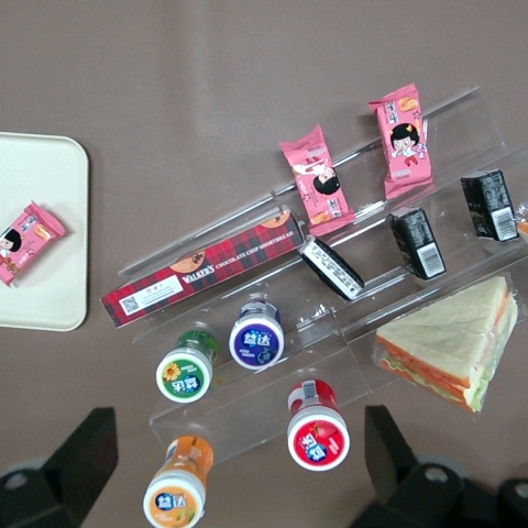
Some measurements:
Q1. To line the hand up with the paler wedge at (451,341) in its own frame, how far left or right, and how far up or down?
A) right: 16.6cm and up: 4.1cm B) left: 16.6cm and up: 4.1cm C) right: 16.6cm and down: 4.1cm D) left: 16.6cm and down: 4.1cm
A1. C)

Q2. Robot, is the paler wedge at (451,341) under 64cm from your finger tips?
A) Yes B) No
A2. A)

